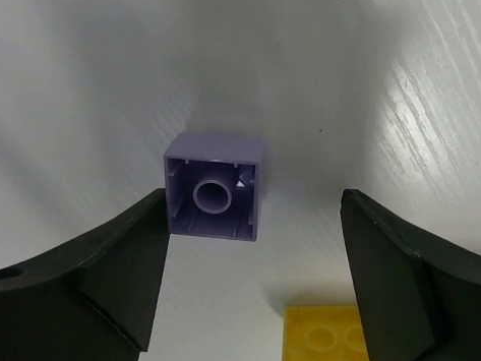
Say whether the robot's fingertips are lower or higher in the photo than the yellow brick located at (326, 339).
Higher

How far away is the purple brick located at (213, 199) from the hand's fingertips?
~1.8 centimeters

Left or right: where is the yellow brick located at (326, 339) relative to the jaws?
Right

